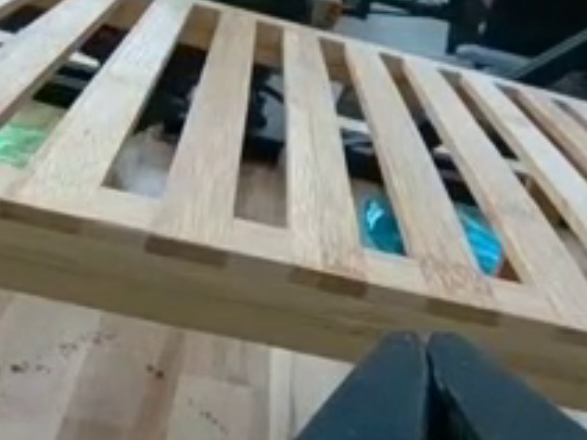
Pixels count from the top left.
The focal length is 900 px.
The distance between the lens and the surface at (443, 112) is 31cm.
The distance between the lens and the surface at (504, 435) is 7cm.
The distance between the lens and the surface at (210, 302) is 18cm.
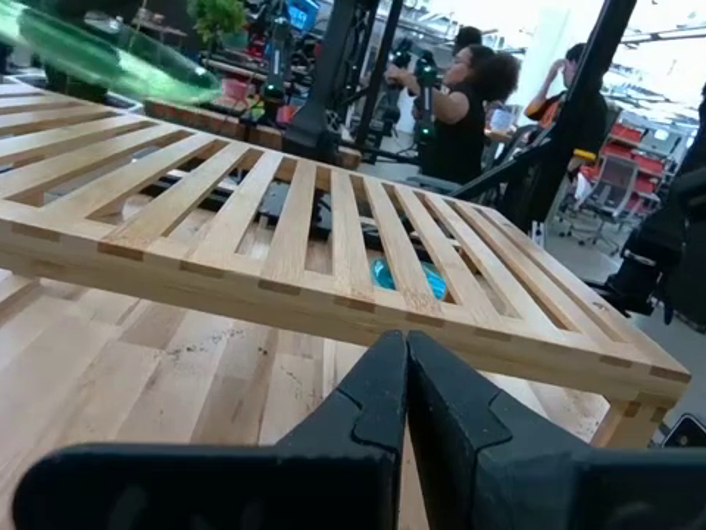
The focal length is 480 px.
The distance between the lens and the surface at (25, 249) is 16cm.
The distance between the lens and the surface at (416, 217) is 31cm.
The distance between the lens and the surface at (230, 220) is 21cm.
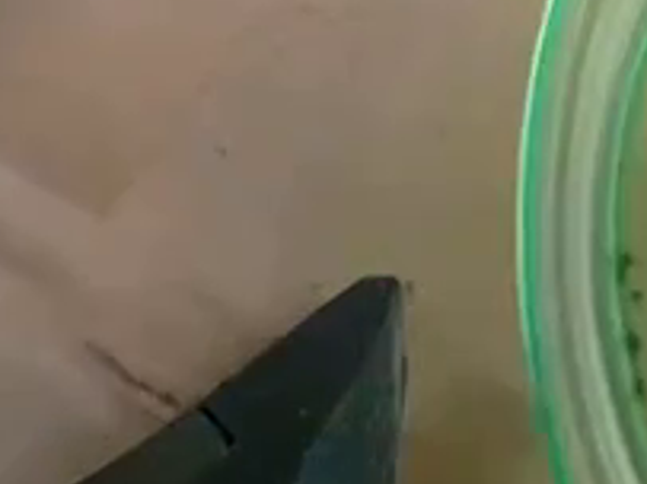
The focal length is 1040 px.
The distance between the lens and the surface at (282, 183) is 11cm.
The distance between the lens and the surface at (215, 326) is 11cm.
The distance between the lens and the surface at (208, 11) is 11cm.
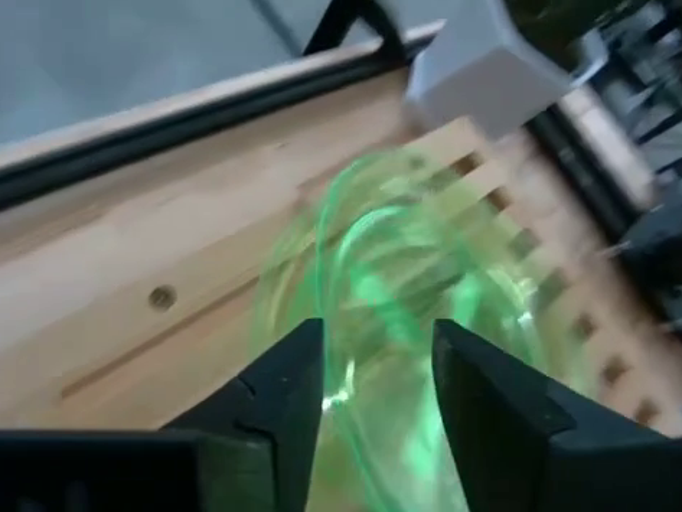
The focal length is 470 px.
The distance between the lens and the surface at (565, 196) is 57cm.
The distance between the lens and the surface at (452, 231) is 22cm.
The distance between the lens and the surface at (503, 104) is 43cm.
